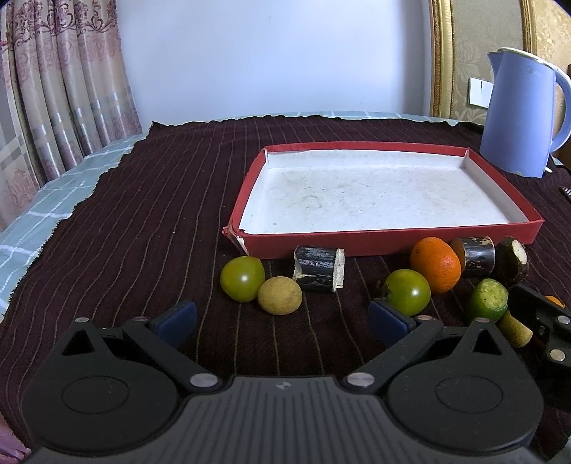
Operator: What is the true 3D distance from the spot at 211,328 to the spot at 84,257? No need to be exact. Spell it out.
Robot: twenty-one centimetres
Operator: What's the distance to the spot at 367,49 from the camera position? No need to be exact. Spell it out.
Robot: seventy centimetres
Operator: what depth is the spot at 84,257 at
No need to be exact. Spell it out.
Robot: twenty-five centimetres
Operator: Next, the distance between the spot at 279,17 and the spot at 367,49. No need to be exact. Spell it out.
Robot: thirty-two centimetres
